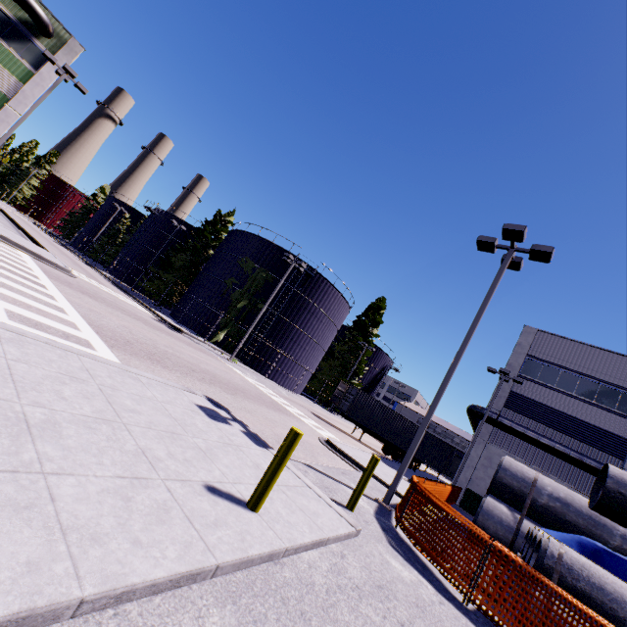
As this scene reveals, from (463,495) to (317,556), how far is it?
22.2 m

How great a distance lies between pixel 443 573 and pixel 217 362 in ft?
55.8

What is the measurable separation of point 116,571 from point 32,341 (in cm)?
476

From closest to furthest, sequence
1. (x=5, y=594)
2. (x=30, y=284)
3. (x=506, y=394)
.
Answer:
(x=5, y=594) → (x=30, y=284) → (x=506, y=394)

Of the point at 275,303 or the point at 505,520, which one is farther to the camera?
the point at 275,303

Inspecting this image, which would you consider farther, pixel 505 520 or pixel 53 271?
pixel 53 271

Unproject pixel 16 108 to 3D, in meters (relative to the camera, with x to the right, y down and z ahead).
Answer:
(-22.57, -15.58, 23.80)

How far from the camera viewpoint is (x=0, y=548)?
1966 mm

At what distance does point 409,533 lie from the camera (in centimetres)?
737

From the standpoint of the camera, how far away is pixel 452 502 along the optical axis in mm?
21109

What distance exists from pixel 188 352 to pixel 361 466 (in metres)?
10.7

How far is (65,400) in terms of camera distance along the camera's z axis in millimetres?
4129

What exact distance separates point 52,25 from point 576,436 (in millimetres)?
48263

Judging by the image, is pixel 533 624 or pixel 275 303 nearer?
pixel 533 624

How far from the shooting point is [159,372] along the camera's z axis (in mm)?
9453

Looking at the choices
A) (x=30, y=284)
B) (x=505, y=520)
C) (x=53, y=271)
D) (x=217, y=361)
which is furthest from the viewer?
(x=217, y=361)

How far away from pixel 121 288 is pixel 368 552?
33030 mm

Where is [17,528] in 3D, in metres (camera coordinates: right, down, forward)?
(-2.03, 1.47, 2.14)

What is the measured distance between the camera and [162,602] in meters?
2.43

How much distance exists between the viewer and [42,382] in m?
4.22

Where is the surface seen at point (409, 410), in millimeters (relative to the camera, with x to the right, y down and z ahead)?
(21976, 22426, 72125)

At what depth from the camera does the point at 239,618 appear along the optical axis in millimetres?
2701

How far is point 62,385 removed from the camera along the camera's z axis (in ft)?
14.6
